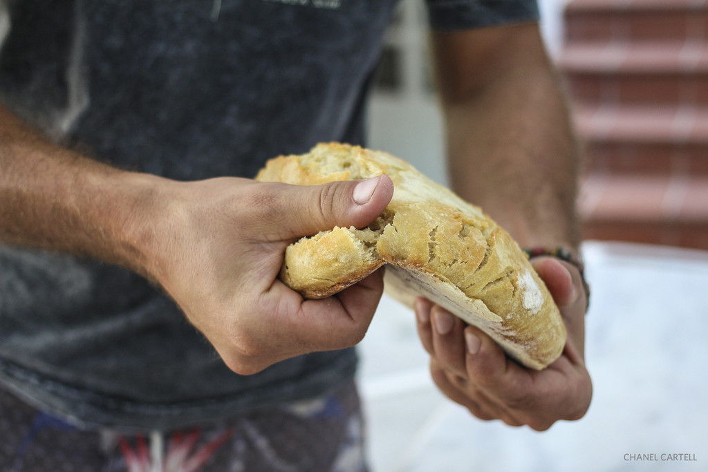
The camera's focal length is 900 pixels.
closer one? the torn bread at pixel <422, 253> / the beaded bracelet
Answer in JSON. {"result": "torn bread"}
